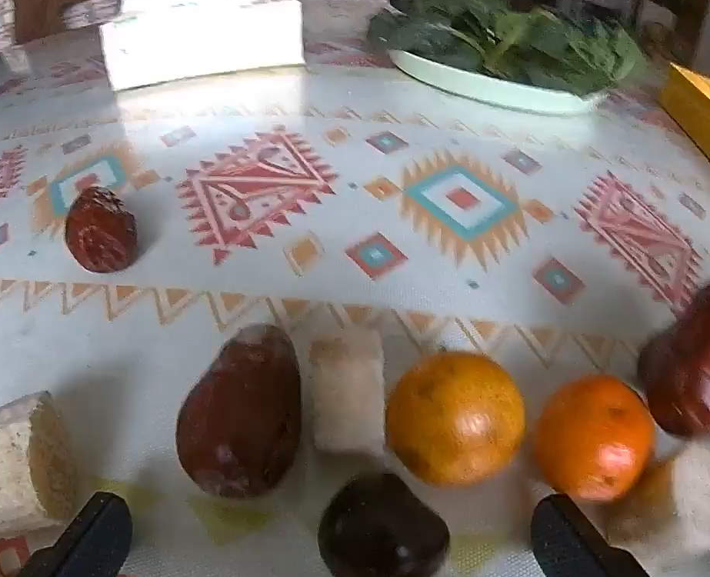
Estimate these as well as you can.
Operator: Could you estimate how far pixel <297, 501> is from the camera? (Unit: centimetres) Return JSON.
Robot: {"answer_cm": 11.9}
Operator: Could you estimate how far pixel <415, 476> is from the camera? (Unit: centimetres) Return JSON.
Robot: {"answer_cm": 11.7}
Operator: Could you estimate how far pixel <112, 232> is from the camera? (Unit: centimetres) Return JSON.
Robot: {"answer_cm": 16.8}
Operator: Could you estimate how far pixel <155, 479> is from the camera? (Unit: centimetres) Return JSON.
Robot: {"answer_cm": 12.2}
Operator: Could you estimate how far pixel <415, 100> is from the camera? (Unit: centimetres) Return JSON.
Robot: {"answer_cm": 27.7}
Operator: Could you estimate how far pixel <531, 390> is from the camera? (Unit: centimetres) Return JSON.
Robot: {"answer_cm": 14.4}
